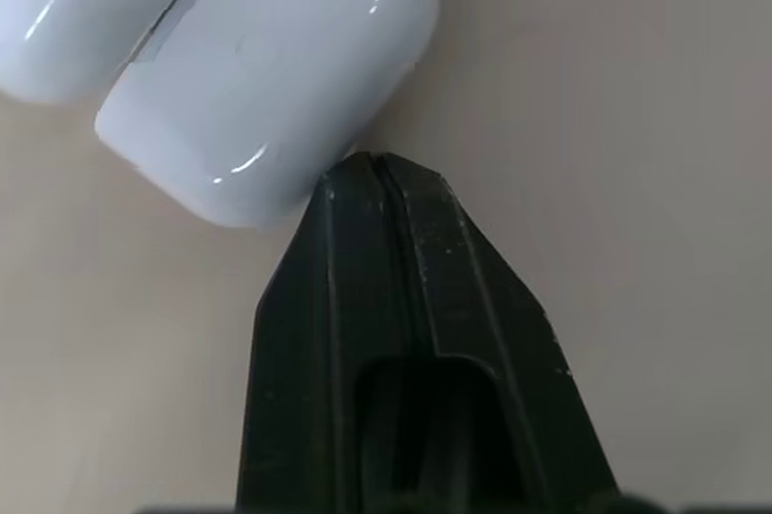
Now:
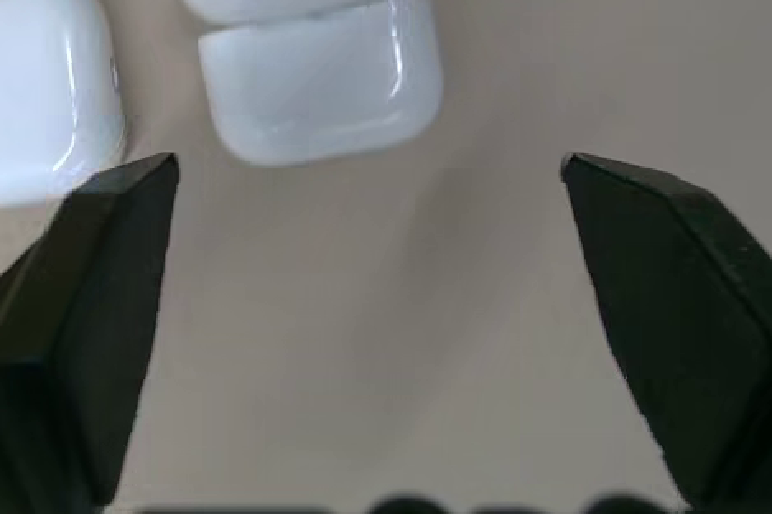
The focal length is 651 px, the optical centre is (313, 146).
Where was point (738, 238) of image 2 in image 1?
on the gripper
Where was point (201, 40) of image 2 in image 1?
moved
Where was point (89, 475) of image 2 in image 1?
on the gripper
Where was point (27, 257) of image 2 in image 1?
on the gripper
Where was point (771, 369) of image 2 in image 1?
on the gripper
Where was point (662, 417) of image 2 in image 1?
on the gripper
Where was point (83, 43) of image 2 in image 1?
out of view
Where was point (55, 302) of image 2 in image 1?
on the gripper
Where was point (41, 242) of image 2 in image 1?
on the gripper
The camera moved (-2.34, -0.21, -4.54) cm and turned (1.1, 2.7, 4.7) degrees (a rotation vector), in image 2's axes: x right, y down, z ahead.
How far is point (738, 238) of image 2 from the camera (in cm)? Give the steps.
Same point in image 1: it moves with the camera, so can't triangulate
Estimated depth ≈ 7.0 cm
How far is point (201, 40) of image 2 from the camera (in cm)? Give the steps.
Same point in image 1: it moved, so can't triangulate
Estimated depth ≈ 12.9 cm
